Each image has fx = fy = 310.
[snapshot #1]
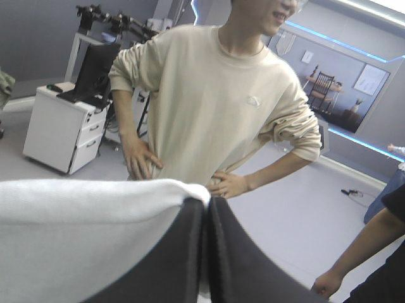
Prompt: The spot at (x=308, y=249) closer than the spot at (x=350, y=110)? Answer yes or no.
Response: yes

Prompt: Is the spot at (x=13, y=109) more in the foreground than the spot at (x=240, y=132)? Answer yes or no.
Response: no

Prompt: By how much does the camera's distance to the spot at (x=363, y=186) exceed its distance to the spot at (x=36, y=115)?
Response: approximately 2.19 m

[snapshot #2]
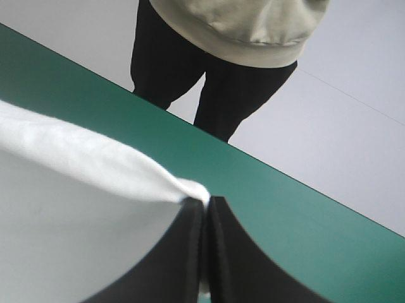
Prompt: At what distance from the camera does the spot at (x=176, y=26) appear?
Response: approximately 0.59 m

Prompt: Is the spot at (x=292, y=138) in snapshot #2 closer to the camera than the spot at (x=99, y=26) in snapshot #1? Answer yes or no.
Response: yes

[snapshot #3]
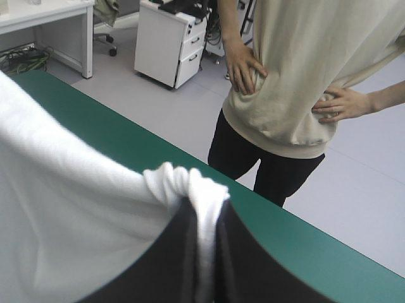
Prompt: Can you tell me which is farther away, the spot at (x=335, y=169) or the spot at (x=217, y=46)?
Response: the spot at (x=217, y=46)

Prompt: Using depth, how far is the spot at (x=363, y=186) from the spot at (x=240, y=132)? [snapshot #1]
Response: approximately 4.34 m

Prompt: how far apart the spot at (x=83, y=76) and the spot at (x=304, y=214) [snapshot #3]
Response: approximately 1.87 m

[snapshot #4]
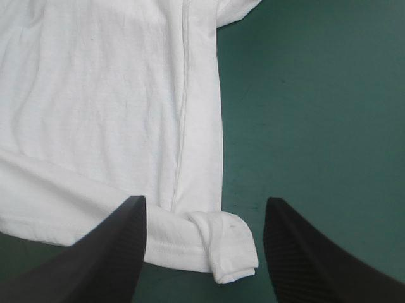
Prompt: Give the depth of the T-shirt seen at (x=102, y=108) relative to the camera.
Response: approximately 0.34 m

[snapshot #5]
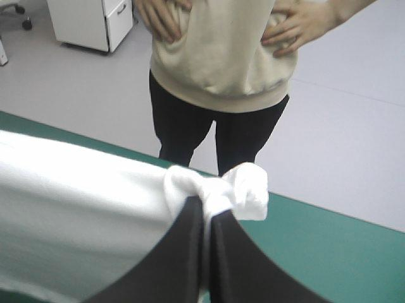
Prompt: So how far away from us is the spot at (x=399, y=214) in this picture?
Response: approximately 1.49 m

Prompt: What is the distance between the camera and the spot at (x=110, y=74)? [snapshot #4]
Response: approximately 0.36 m

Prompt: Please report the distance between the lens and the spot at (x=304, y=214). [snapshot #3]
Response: approximately 1.78 m

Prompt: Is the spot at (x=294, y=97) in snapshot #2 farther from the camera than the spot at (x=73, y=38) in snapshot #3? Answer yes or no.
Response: no

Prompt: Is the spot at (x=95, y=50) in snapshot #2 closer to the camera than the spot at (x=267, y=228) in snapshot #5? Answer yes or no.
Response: no

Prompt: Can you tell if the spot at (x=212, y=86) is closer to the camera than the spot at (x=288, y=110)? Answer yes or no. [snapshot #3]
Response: no

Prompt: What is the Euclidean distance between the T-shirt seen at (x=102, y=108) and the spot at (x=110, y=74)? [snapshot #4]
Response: approximately 0.04 m

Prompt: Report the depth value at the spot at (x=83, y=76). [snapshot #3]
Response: approximately 2.44 m

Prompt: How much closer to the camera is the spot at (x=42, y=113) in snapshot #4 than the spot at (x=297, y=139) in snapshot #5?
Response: 1.43 m

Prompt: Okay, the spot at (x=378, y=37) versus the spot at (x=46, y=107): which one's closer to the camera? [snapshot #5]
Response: the spot at (x=46, y=107)

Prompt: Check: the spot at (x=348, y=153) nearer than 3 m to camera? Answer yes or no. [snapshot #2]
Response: yes

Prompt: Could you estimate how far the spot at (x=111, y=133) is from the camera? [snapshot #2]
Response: approximately 0.42 m

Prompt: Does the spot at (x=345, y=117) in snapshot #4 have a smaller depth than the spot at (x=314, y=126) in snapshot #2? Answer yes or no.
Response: yes

